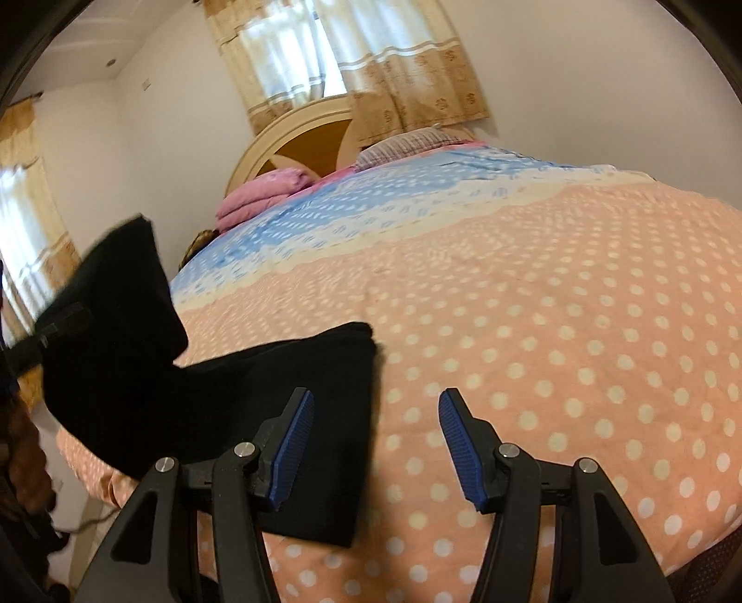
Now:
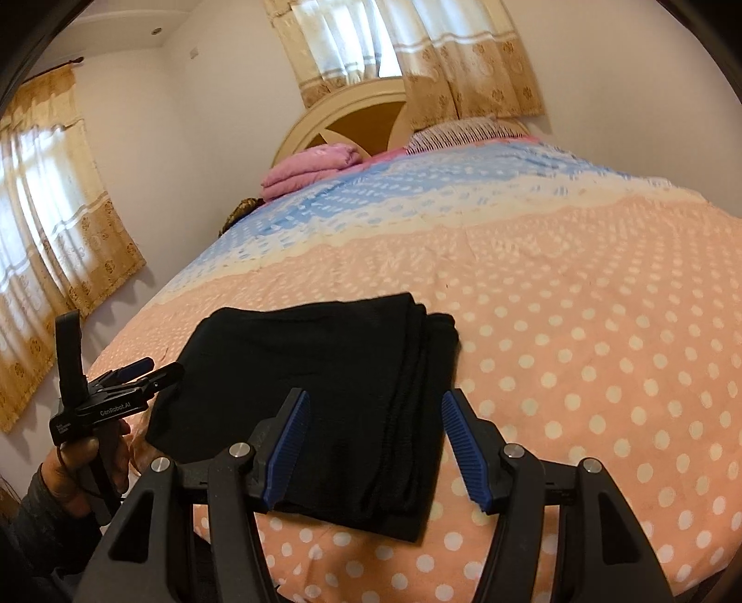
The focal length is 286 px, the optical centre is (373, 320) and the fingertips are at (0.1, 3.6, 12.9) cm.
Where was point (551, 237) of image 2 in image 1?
[485, 239]
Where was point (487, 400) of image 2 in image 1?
[412, 408]
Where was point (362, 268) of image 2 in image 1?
[304, 292]
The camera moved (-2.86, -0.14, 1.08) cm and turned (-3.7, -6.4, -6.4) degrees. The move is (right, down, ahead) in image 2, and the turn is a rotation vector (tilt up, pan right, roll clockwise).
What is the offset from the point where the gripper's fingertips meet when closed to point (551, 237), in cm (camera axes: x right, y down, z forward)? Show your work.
In image 1: (485, 239)
Lens distortion: too large to triangulate
Estimated depth ≈ 26.1 cm
Right of the camera ≈ 19.6 cm
Down from the camera ≈ -9.1 cm
Offset = (right, down, depth) - fingertips = (19.6, -9.1, 26.1) - (0.1, 3.6, 12.9) = (19.5, -12.7, 13.2) cm
Would closing now pinch that exact spot? no
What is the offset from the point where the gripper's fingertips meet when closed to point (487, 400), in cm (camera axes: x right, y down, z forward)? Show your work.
In image 1: (412, 408)
Lens distortion: too large to triangulate
Estimated depth ≈ 14.8 cm
Right of the camera ≈ 6.4 cm
Down from the camera ≈ 4.5 cm
Offset = (right, down, depth) - fingertips = (6.4, 4.5, 14.8) - (0.1, 3.6, 12.9) = (6.3, 0.9, 1.9) cm
Would closing now pinch that exact spot? no
